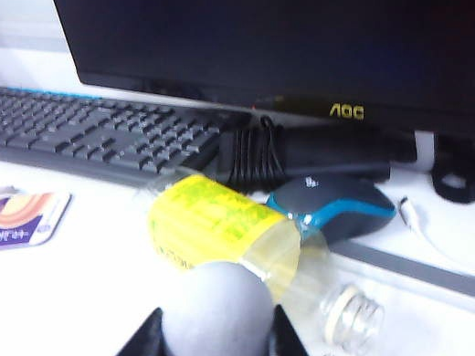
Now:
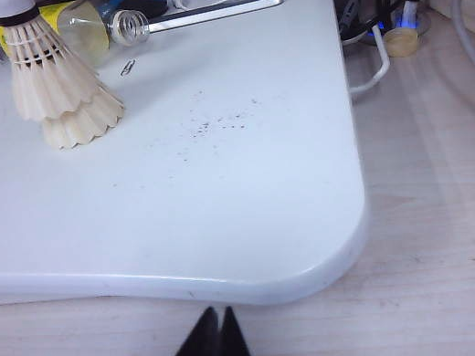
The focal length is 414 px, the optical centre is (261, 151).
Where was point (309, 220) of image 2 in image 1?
out of view
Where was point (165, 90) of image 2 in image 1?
out of view
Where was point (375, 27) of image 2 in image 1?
out of view
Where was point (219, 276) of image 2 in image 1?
out of view
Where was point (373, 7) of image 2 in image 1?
out of view
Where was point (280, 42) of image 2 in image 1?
out of view
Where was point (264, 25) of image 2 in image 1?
out of view
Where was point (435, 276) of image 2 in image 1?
out of view
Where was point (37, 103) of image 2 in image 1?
out of view
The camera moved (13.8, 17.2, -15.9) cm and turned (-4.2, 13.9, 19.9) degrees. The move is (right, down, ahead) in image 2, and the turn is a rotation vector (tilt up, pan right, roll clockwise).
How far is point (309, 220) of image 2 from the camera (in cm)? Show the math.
In image 1: out of view, so can't triangulate
Estimated depth ~ 19.6 cm
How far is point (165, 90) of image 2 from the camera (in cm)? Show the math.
In image 1: out of view, so can't triangulate
Estimated depth ~ 33.7 cm
